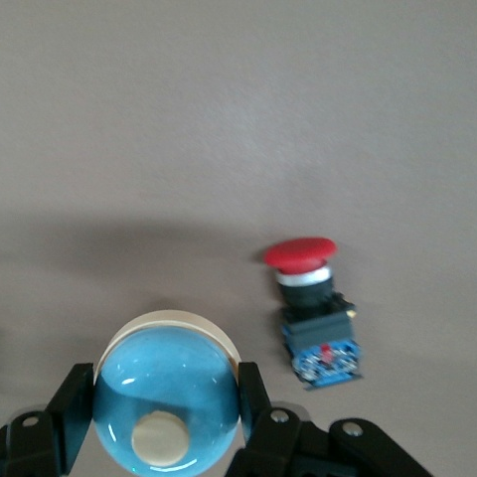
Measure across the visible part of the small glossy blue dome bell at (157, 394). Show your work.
Physical size ≈ 5.5 cm
Edge pixels: (94, 394), (237, 394)
Size in pixels = 237 - 94 = 143 px
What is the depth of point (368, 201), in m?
0.222
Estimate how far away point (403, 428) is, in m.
0.239
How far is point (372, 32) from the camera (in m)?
0.210
